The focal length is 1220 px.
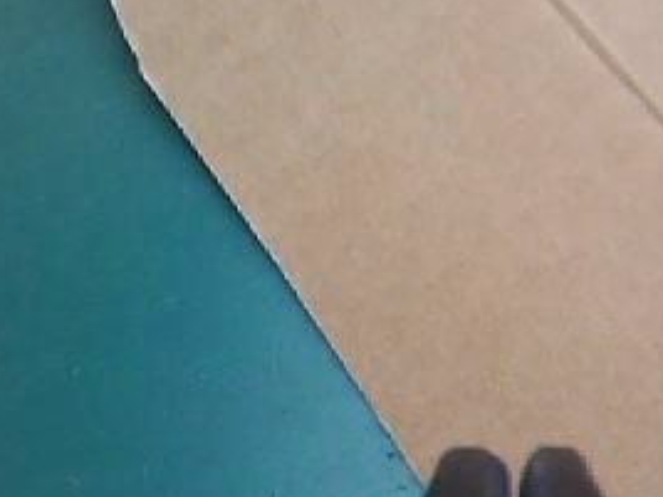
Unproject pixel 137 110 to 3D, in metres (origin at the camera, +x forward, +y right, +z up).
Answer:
(0.350, -0.053, 0.039)

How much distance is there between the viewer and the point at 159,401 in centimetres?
31.6

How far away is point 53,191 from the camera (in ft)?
1.131

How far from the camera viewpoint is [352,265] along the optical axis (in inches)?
12.47

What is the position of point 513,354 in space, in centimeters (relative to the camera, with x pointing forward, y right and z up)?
(30.0, 4.5, -2.6)

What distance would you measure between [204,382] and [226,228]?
0.138ft

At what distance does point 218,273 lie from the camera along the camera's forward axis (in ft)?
1.072

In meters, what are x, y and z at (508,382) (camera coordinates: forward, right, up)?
(0.298, 0.043, -0.033)

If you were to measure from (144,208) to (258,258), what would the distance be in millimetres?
35

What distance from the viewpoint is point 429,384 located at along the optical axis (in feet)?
0.988

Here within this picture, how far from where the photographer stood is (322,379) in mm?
310

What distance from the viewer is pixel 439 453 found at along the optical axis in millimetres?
295

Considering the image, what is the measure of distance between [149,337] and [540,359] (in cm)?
10.0

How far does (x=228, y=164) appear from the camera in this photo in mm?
334

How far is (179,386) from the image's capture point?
0.316 meters
